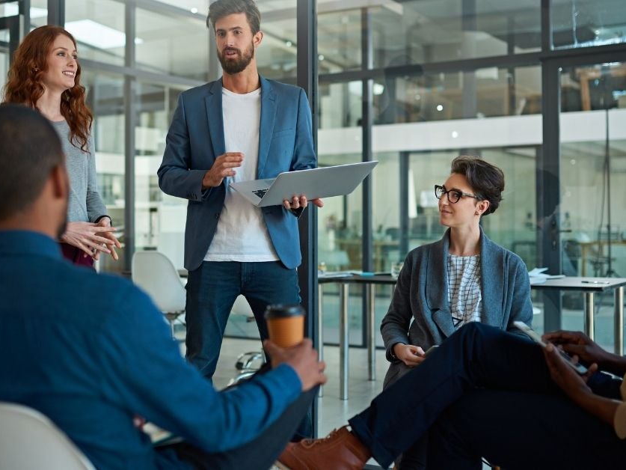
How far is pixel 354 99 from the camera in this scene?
16.9 feet

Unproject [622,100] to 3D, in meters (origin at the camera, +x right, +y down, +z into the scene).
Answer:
(1.54, -0.67, 4.07)

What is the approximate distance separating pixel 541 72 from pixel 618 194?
0.78m

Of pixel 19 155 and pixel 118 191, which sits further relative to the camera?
pixel 118 191

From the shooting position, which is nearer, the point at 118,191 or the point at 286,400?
the point at 286,400

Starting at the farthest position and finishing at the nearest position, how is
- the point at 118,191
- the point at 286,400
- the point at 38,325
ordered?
the point at 118,191 > the point at 286,400 > the point at 38,325

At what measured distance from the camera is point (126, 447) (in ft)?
4.18

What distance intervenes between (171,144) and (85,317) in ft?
5.98

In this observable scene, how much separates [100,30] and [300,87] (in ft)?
7.88

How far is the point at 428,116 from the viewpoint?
5.16 meters

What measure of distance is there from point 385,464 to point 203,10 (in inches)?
106

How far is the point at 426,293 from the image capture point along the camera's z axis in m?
2.77

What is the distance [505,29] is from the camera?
4.43 m

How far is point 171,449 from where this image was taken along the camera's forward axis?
4.79 ft

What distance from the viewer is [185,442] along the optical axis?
1484 mm

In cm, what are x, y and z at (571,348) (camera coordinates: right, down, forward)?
(69, 30, 219)

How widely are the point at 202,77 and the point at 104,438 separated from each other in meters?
4.20

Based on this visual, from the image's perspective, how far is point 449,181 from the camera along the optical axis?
9.45 feet

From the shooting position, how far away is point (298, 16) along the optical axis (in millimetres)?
3344

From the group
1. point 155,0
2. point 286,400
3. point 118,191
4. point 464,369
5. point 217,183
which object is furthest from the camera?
point 118,191

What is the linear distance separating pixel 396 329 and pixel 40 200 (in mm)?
1663

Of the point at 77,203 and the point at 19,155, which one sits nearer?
the point at 19,155

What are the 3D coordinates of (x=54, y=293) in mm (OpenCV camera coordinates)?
(-383, 86, 1187)
